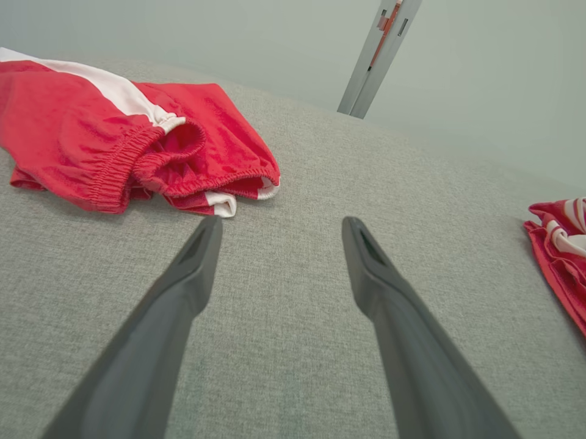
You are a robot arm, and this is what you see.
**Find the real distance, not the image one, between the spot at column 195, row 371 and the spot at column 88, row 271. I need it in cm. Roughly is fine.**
8

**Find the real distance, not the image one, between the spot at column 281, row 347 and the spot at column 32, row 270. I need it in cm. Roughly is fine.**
14

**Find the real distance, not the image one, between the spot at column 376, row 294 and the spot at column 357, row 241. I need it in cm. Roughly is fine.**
2

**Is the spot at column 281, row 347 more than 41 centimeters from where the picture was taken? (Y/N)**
N

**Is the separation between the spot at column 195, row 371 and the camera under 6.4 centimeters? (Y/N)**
N

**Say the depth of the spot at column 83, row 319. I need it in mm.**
147

